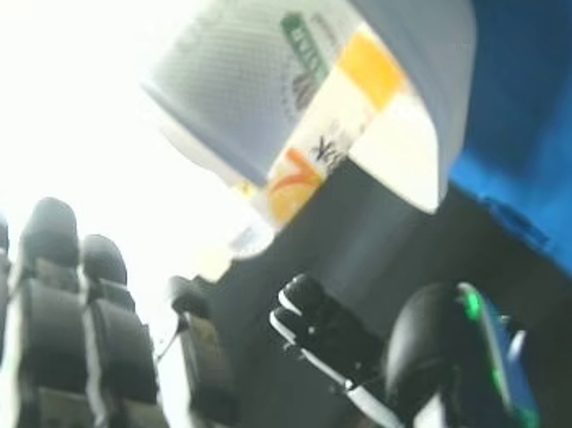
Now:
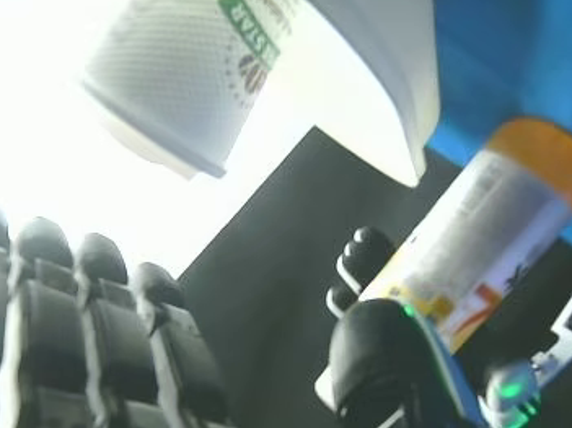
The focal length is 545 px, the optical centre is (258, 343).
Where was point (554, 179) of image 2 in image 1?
moved
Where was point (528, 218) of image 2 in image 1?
moved
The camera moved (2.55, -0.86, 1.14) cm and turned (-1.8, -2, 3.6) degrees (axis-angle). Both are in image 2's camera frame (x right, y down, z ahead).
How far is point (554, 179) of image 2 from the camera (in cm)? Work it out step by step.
Same point in image 1: it moved, so can't triangulate
Depth by eye ~ 26.4 cm
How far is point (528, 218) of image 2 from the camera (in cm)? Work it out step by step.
Same point in image 1: it moved, so can't triangulate
Depth by eye ~ 26.8 cm
